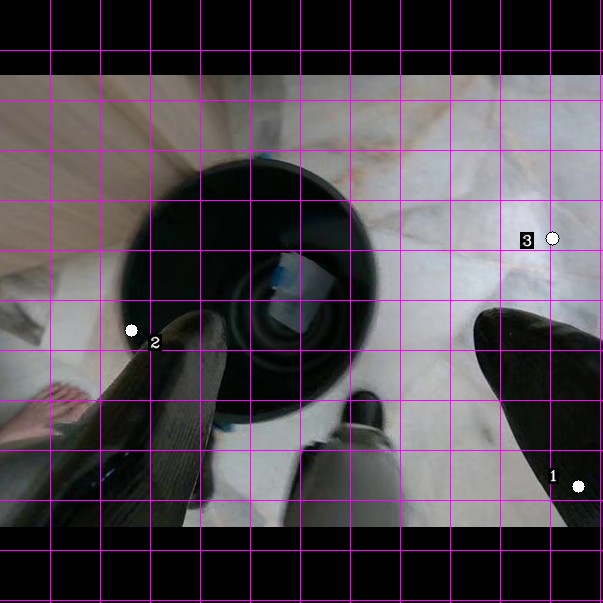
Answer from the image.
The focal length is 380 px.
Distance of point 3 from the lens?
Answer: 62.4 cm, roughly.
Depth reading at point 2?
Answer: It's about 42.6 cm away.
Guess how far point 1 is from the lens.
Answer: I'd say 6.5 cm.
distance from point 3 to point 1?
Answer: approx 68.3 cm
